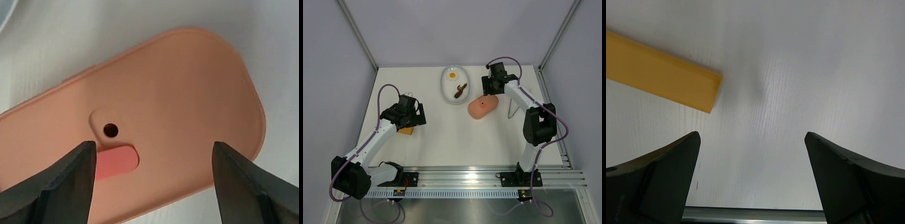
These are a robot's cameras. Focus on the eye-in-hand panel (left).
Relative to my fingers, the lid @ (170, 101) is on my right.
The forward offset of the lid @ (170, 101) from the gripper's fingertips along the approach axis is 5 cm.
